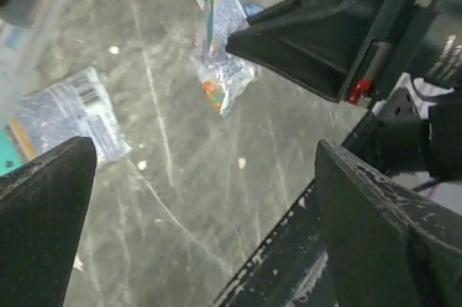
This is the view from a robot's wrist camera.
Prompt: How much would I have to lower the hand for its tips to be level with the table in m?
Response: 0.228 metres

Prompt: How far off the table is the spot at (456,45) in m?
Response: 0.226 metres

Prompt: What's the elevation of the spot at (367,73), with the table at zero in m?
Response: 0.180 metres

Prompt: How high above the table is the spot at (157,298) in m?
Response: 0.000 metres

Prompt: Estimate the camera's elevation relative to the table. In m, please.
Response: 0.343 metres

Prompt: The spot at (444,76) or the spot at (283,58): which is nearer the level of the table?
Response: The spot at (283,58)

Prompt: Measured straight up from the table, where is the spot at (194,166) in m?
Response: 0.000 metres

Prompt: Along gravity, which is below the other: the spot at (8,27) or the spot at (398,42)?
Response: The spot at (8,27)

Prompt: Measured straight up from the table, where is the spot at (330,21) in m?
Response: 0.177 metres

